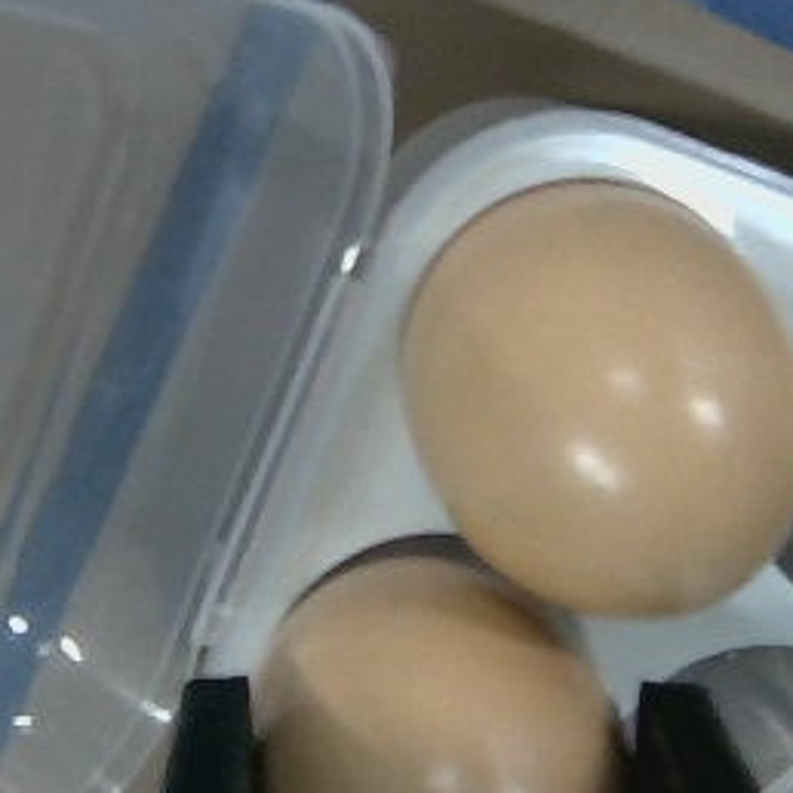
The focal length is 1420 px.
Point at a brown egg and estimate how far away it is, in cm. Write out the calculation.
Position in the image: (607, 376)
Endpoints: (508, 200), (708, 601)
Span in the image = √((708 − 508)² + (601 − 200)²) = 448 px
True span ≈ 4.6 cm
Depth = focal length × true span / span in the image = 1420 × 4.6 / 448 = 14.6 cm
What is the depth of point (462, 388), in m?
0.144
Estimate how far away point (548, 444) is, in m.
0.139
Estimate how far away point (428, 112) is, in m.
0.184
